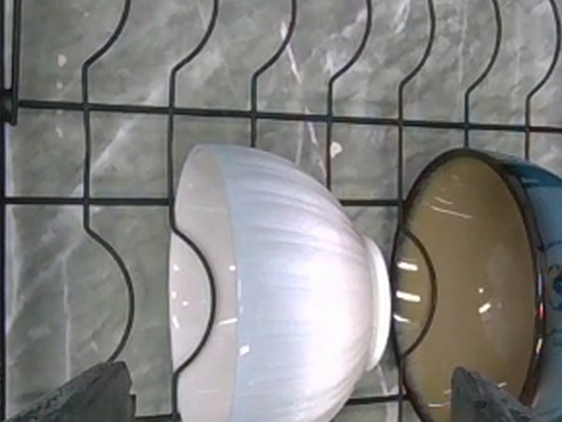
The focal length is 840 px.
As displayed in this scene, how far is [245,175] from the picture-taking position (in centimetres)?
28.1

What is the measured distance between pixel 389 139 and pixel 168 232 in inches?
4.68

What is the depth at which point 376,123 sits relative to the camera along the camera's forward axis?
0.391 meters

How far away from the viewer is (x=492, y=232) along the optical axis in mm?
351

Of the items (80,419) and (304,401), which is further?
(304,401)

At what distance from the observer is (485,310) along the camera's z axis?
0.371m

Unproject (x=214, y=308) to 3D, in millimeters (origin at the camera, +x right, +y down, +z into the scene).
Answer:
(-28, 42, 357)

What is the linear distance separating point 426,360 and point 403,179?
91 millimetres

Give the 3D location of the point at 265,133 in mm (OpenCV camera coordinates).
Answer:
(-7, -35, 391)

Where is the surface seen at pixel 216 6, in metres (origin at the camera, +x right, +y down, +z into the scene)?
(-0.026, -0.084, 0.359)

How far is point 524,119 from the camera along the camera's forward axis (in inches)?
17.35

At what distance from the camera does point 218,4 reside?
38.6 cm

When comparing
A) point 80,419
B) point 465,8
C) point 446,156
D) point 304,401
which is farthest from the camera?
point 465,8

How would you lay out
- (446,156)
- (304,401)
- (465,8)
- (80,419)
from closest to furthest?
(80,419), (304,401), (446,156), (465,8)

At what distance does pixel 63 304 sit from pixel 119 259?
0.030m

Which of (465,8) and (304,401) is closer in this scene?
(304,401)

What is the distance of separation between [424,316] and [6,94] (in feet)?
0.674

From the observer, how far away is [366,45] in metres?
0.409

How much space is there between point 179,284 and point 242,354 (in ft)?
0.377

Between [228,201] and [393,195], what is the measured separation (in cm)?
15.9

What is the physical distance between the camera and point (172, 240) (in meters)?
0.367

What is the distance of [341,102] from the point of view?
0.404m

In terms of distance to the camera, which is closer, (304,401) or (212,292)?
(304,401)
